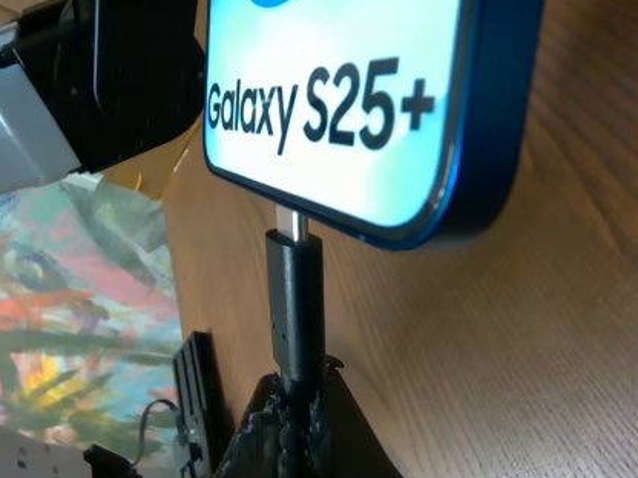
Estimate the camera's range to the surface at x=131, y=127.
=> Approx. 19.1 centimetres
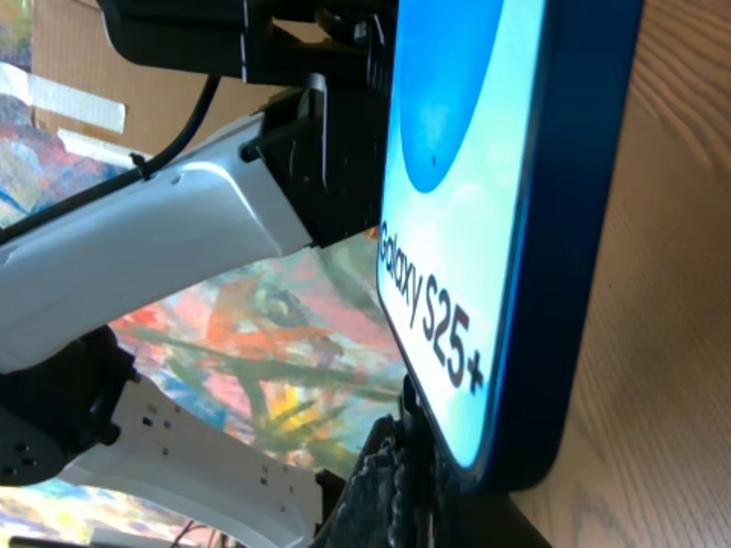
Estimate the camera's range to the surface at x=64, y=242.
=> Approx. 23.1 centimetres
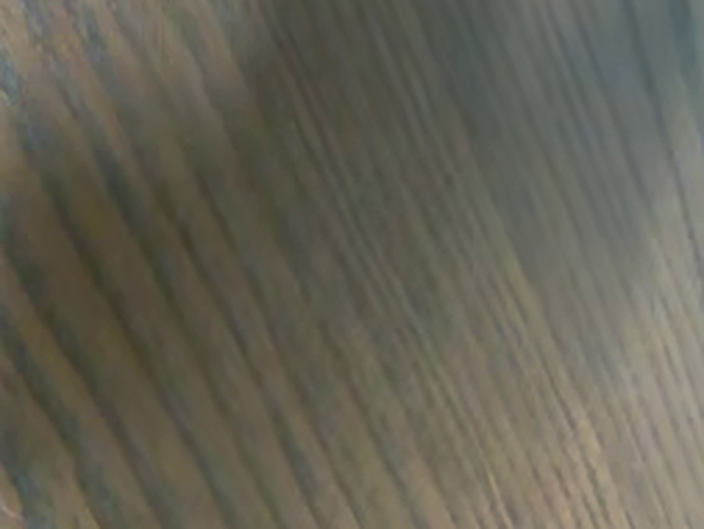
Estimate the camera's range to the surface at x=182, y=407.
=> Approx. 19.3 centimetres
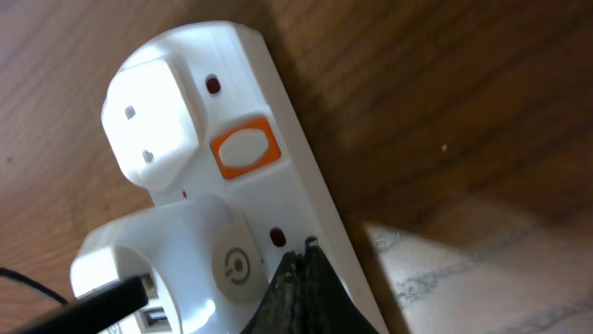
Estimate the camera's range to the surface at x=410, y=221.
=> Approx. 10.3 centimetres
